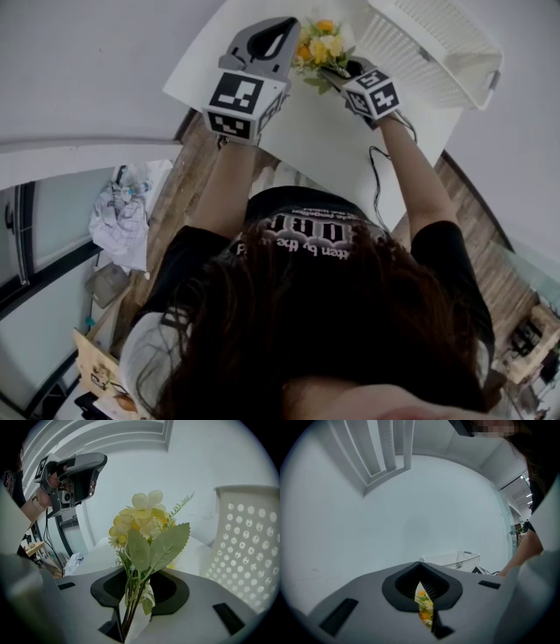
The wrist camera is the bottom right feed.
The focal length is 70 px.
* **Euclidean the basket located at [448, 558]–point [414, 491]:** 72.3 cm
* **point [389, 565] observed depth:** 48.0 cm
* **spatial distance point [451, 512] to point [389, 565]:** 74.1 cm
